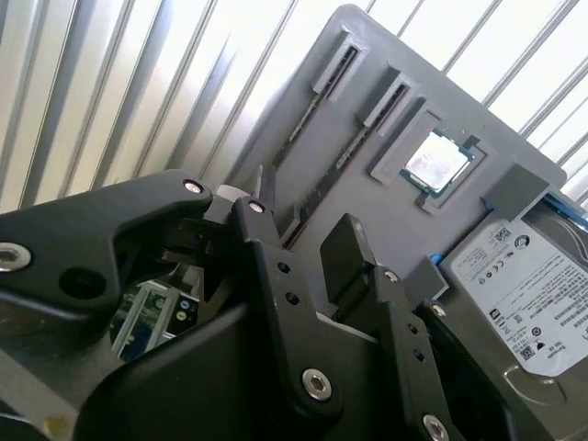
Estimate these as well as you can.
(1) Set the gripper width for the processor chip: how wide is it? Tell me briefly.
Solution: roughly 33 millimetres
